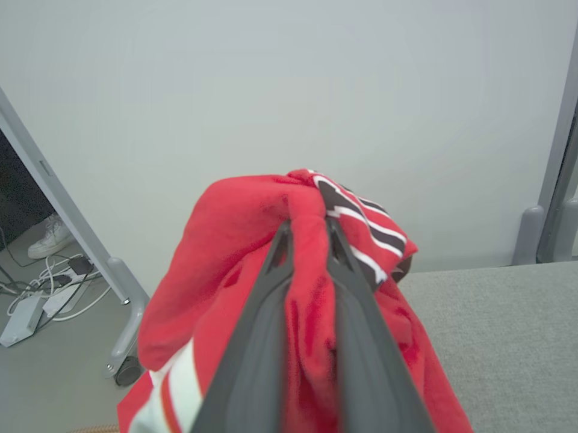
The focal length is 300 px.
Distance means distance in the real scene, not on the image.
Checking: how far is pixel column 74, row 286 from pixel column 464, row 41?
1374 millimeters.
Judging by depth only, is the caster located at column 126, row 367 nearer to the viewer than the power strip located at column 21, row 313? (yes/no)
Yes.
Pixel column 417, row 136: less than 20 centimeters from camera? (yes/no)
No.
